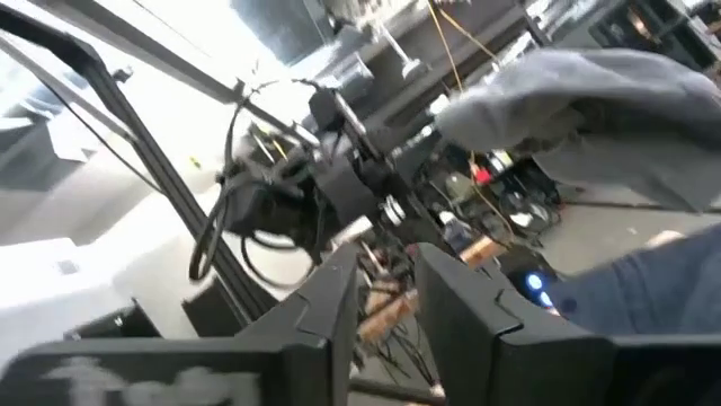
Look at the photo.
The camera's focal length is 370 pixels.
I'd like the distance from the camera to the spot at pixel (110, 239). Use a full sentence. Relative to the camera, the spot at pixel (110, 239) sits at a depth of 157.2 inches.
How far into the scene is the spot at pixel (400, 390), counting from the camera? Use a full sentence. Measured from the camera, the spot at pixel (400, 390) is 26.9 inches away.
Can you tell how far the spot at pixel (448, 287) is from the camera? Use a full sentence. The distance from the camera to the spot at pixel (448, 287) is 3.1 inches.
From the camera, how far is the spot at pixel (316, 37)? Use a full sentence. The picture puts the spot at pixel (316, 37) at a depth of 130.1 inches.
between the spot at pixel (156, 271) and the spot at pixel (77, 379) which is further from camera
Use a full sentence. Of the spot at pixel (156, 271) and the spot at pixel (77, 379), the one with the larger depth is the spot at pixel (156, 271).
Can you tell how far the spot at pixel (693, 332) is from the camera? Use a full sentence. Looking through the camera, the spot at pixel (693, 332) is about 6.9 inches away.
